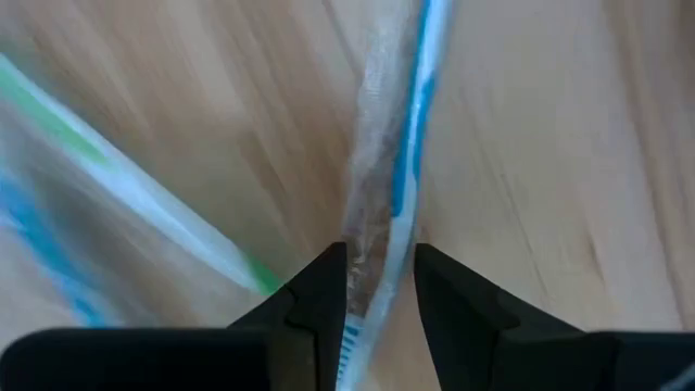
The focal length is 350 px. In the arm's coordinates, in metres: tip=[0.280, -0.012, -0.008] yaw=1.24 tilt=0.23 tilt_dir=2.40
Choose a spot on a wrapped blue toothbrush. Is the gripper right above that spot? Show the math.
Wrapped blue toothbrush: at (404, 163)
Where the gripper would land: (378, 251)
Offset right in the image ≈ 0.007 m
Offset up in the image ≈ 0.028 m
Image right, in the arm's axes = (cos(yaw), sin(yaw)) = (cos(1.24), sin(1.24)) = (0.325, 0.946)
Image up, in the arm's axes = (-sin(yaw), cos(yaw)) = (-0.946, 0.325)
Move = offset right · image right + offset up · image up = 0.007 · (0.325, 0.946) + 0.028 · (-0.946, 0.325) = (-0.024, 0.016) m
New position = tip + move = (0.280, -0.012) + (-0.024, 0.016) = (0.256, 0.004) m
Distance to move = √((-0.024)² + 0.016²) = 0.029 m
Lined up (within 0.02 m)? 0.029 ≥ 0.02, so no
